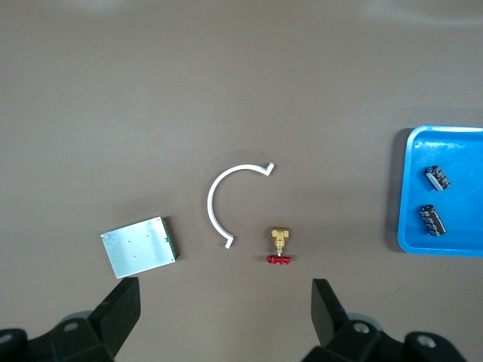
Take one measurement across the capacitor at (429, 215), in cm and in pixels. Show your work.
Real size ≈ 6.8 cm
Edge pixels: (424, 205), (439, 235)
Size in the image = √((439 − 424)² + (235 − 205)²) = 34 px
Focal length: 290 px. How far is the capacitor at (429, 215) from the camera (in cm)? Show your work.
Distance = focal length × real size / size in the image = 290 × 6.8 / 34 = 58.0 cm
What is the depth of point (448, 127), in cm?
57.7
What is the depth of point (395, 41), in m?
0.593
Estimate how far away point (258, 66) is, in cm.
59.7
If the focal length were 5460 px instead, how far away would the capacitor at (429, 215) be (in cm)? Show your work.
Distance = focal length × real size / size in the image = 5460 × 6.8 / 34 = 1092.0 cm
